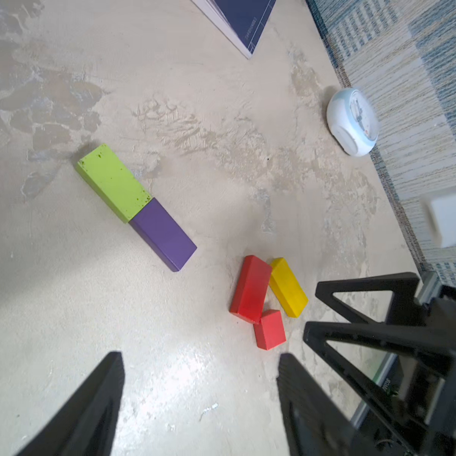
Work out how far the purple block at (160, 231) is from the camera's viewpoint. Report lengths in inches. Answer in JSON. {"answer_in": 8.9}
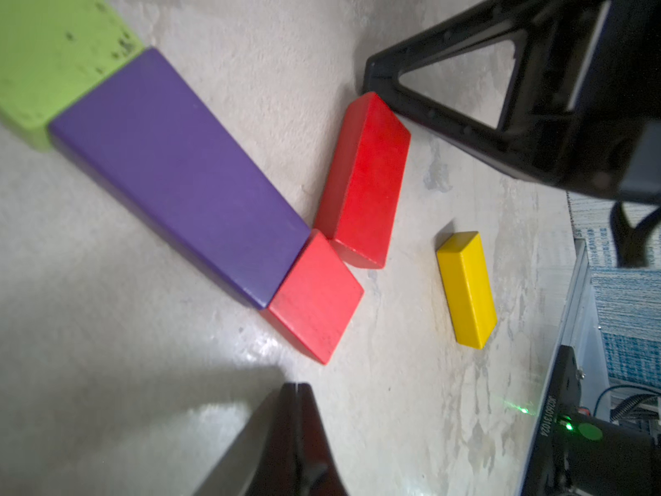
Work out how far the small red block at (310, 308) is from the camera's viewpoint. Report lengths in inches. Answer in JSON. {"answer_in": 3.4}
